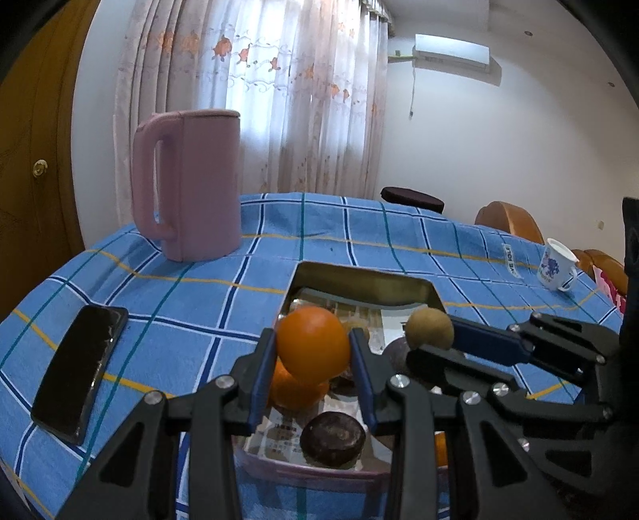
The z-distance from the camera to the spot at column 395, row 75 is 6.2 feet.
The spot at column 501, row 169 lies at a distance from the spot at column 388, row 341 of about 8.7 feet.
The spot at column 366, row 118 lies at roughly 6.0 feet from the camera.
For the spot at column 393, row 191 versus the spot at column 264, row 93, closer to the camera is the spot at column 264, row 93.
